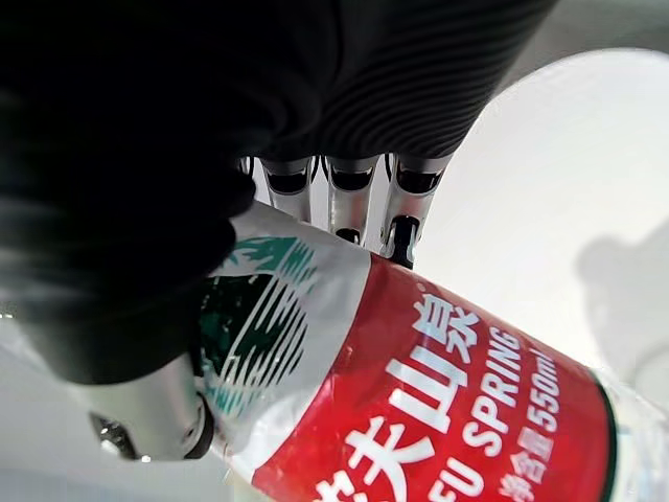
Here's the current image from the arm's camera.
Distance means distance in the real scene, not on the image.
the spot at <321, 292> to the spot at <399, 451> straight line ... 3.9 centimetres
the spot at <399, 451> depth ... 6.6 centimetres
the spot at <175, 400> distance from the spot at <384, 118> ... 7.5 centimetres
the spot at <384, 118> camera depth ... 7.0 centimetres
